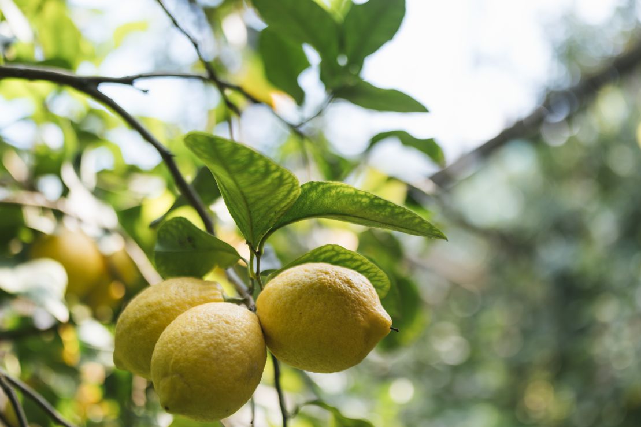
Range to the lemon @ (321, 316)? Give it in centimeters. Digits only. 50.6
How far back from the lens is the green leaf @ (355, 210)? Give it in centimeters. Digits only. 51.4
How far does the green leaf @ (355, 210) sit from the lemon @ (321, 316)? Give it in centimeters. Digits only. 6.7
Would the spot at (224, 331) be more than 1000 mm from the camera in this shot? nope
